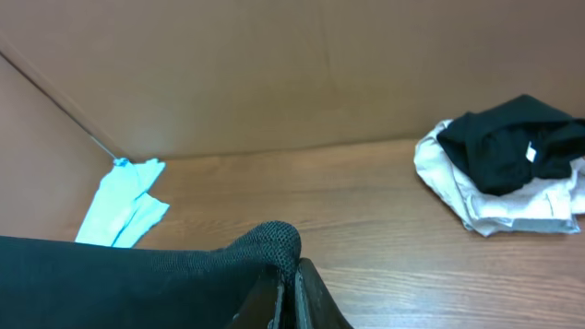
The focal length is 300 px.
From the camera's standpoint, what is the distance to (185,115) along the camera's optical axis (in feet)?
2.91

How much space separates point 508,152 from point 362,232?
325 millimetres

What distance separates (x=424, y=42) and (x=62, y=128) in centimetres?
111.8

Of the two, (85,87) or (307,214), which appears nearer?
(307,214)

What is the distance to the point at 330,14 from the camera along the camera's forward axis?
59.2cm

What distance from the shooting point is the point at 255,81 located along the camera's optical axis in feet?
2.46

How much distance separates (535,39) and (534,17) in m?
0.05

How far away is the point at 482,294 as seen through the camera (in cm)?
53.6

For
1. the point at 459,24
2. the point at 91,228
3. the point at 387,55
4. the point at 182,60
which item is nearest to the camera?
the point at 459,24

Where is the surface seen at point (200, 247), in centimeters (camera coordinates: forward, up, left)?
(77.8, -21.7, 24.0)

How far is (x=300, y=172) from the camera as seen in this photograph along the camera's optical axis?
860mm

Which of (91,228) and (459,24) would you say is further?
(91,228)

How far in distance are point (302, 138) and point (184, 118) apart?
36.0 cm

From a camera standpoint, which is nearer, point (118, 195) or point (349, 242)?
point (349, 242)

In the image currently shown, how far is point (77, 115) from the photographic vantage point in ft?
3.18

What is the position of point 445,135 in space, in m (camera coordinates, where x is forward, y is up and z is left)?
(0.625, 0.060, -0.318)

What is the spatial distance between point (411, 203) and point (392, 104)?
249 mm

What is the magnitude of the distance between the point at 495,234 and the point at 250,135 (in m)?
0.66

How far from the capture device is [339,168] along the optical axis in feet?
2.73

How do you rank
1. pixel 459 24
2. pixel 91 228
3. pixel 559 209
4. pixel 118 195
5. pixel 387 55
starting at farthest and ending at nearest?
pixel 118 195
pixel 91 228
pixel 387 55
pixel 459 24
pixel 559 209

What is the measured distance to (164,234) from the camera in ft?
2.77

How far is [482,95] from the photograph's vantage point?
0.70 m

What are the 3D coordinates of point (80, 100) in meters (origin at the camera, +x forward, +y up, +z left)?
(0.907, 0.197, 0.654)
